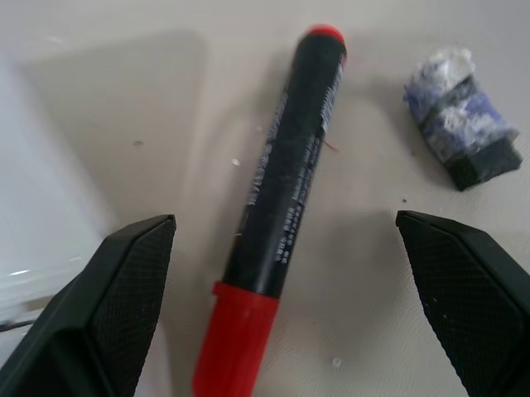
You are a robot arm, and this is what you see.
### How far away does the red marker sit from the point where this was shot, in cm?
That's 9.6 centimetres.

### Looking at this picture, how long is the small blue-and-white block, in cm?
around 4.2 centimetres

